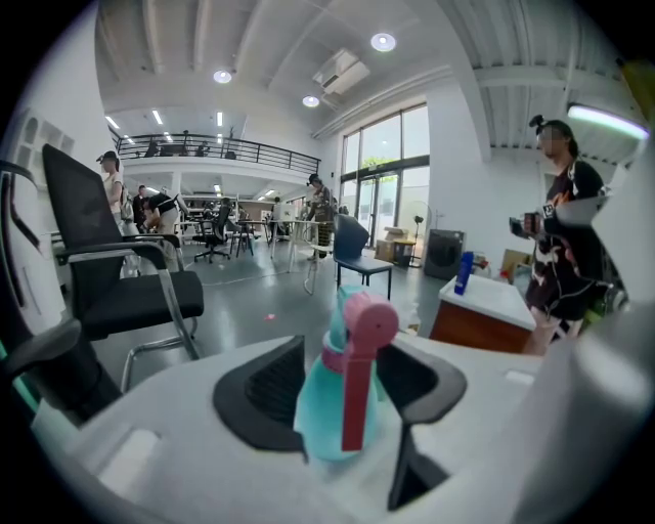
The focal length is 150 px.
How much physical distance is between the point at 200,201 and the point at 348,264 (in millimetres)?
5288

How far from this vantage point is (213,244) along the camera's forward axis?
2.235 metres

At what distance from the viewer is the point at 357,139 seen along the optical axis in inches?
178.29

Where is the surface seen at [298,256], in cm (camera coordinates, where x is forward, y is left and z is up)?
(310.6, 73.3, 3.9)

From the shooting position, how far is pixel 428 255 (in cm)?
252.2

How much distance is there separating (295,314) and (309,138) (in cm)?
647.7

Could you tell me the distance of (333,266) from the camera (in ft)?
8.629

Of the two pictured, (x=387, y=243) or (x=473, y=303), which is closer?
(x=473, y=303)

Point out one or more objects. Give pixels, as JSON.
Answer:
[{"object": "spray bottle", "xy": [330, 410]}]

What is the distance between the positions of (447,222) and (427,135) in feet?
7.395

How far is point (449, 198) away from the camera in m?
2.588

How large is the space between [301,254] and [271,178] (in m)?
3.107

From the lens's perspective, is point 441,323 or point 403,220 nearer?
point 441,323

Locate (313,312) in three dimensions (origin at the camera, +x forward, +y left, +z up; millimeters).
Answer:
(1191, 164, -437)

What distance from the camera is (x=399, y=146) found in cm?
344.7

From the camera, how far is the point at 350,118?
13.025ft

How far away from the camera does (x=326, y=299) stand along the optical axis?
4.705 feet

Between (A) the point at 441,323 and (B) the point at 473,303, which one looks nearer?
(B) the point at 473,303
